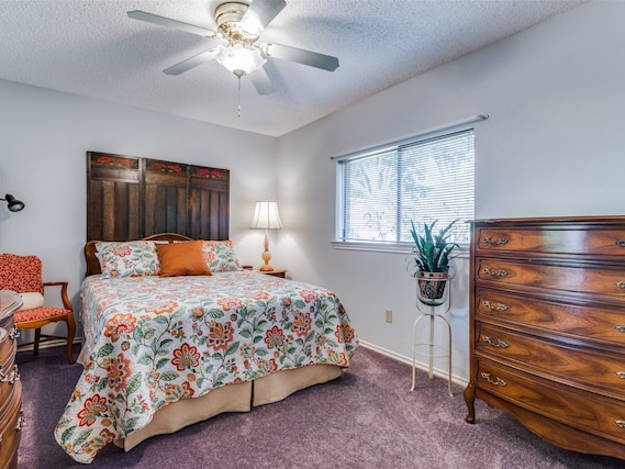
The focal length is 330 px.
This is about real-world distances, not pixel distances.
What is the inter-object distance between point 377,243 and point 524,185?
52.9 inches

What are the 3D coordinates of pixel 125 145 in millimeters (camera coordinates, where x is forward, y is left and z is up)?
(3528, 2011, 956)

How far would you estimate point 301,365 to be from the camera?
7.56 feet

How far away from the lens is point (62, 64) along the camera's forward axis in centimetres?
261

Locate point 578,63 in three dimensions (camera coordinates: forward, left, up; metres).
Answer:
(2.01, -1.56, 1.01)

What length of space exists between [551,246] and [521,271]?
190 millimetres

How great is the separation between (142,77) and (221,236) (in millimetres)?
1970

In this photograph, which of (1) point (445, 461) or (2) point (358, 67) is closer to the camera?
(1) point (445, 461)

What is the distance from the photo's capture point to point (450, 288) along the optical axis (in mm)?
2603

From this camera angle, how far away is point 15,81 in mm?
2956

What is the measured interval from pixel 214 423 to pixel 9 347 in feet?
3.73

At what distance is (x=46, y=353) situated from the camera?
9.80ft

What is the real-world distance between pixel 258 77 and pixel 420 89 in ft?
4.65

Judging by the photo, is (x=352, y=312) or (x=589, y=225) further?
(x=352, y=312)

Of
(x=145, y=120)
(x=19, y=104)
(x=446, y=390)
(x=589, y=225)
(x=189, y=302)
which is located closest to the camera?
(x=589, y=225)

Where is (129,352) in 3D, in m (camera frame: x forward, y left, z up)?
(1.67, 0.93, -0.60)

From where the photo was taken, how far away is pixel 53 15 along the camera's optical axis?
2002 mm

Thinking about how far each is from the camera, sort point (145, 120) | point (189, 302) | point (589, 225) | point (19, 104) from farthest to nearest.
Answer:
point (145, 120) → point (19, 104) → point (189, 302) → point (589, 225)

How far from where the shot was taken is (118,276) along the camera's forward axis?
300 cm

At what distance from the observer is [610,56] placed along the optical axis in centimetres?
189

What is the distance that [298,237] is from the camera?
4313mm

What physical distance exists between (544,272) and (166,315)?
6.43 feet

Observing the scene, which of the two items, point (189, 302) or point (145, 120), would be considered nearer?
point (189, 302)
